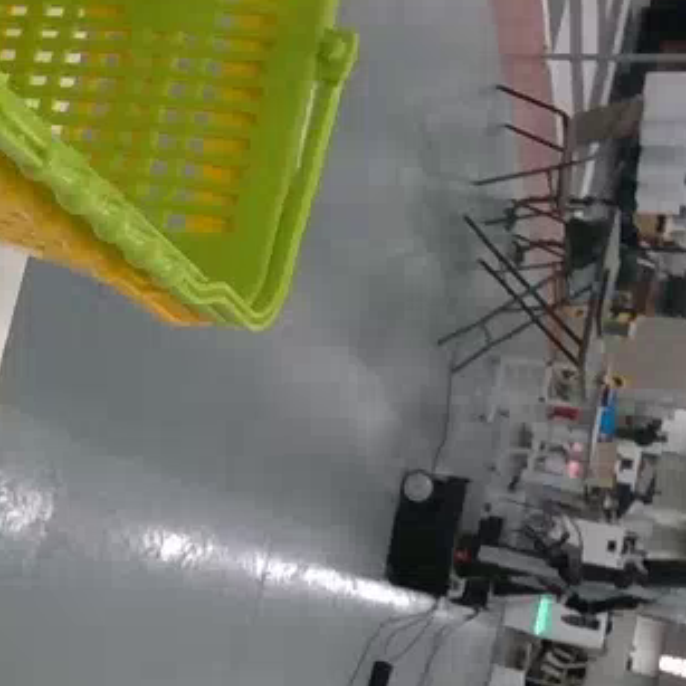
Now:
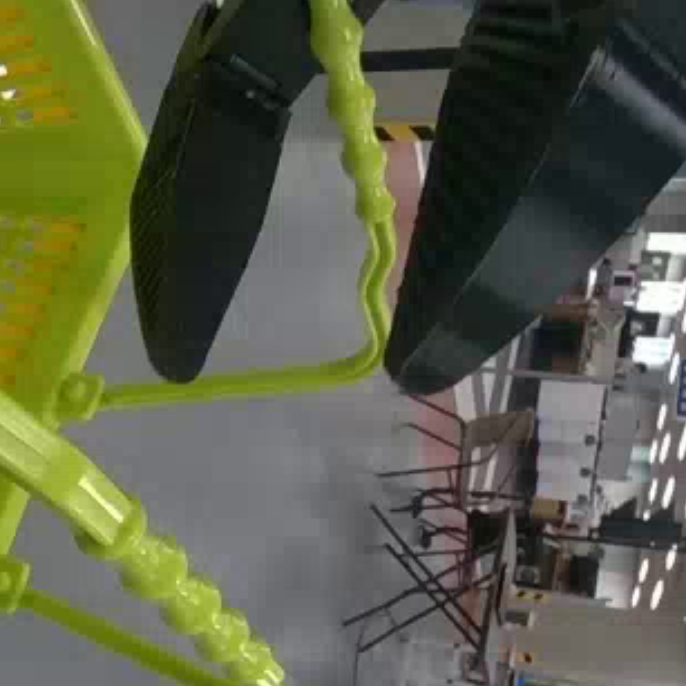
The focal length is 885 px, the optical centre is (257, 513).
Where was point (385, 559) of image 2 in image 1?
[479, 276]
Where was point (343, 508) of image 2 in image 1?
[437, 220]
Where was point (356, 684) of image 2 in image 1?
[450, 405]
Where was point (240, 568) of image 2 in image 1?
[340, 281]
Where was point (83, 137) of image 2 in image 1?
out of view
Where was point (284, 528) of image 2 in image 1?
[381, 240]
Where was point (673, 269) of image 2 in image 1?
out of view
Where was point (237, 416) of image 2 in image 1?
hidden
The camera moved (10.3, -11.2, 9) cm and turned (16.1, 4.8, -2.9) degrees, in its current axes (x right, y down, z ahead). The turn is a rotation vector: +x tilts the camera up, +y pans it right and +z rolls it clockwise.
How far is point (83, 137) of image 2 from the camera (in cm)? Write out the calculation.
In image 1: out of view, so can't triangulate
Depth by eye ≈ 39.1 cm
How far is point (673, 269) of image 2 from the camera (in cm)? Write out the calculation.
In image 1: out of view, so can't triangulate
Depth by eye ≈ 945.2 cm
